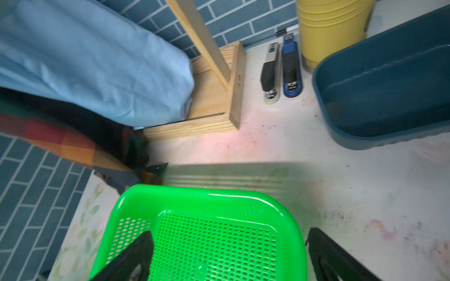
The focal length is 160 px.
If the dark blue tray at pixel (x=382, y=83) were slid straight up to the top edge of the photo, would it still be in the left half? no
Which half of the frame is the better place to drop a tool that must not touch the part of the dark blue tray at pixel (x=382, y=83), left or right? left
